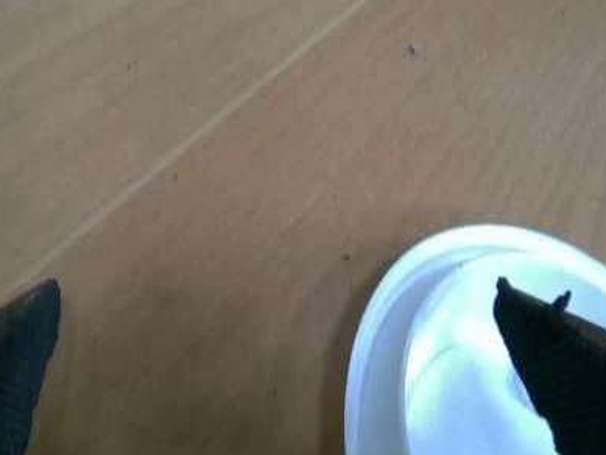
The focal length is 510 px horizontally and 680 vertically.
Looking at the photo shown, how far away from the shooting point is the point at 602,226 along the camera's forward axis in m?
0.17

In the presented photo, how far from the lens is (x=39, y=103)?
0.16 metres

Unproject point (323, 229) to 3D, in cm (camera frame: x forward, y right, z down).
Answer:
(15.5, 0.5, 0.1)

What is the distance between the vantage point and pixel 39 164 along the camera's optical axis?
147 mm

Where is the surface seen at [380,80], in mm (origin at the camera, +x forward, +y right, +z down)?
(186, 26, -38)

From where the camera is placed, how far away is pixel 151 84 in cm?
16.8

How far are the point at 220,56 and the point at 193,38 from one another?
0.01m

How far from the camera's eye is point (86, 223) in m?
0.14

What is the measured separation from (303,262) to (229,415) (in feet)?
0.13

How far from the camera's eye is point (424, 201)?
0.17m

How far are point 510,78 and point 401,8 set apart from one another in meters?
0.04

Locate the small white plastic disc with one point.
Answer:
(508, 449)

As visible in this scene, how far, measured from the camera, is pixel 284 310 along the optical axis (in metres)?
0.14

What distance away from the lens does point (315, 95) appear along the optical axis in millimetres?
178

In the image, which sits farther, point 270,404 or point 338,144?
point 338,144

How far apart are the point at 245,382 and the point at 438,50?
0.12m

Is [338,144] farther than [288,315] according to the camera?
Yes

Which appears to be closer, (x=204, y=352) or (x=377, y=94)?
(x=204, y=352)
